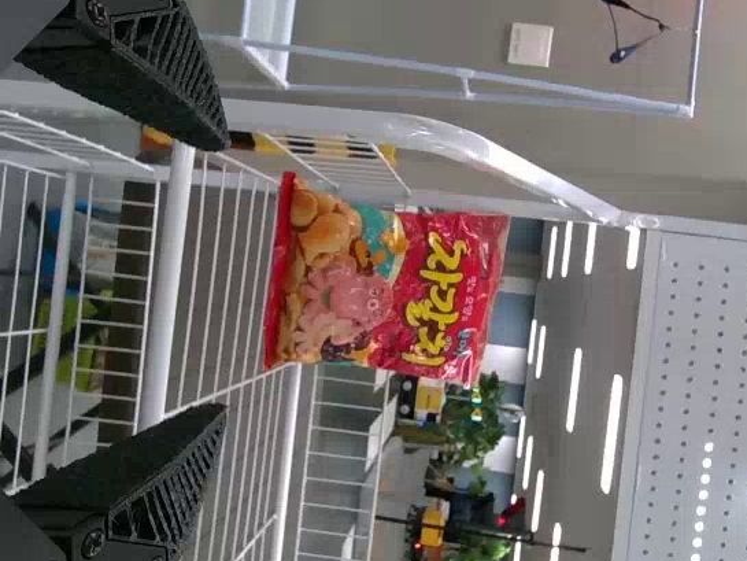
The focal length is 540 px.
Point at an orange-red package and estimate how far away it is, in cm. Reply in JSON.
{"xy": [376, 288], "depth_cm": 47.2}
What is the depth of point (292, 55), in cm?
161.5
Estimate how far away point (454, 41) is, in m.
1.589
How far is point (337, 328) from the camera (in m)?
0.469
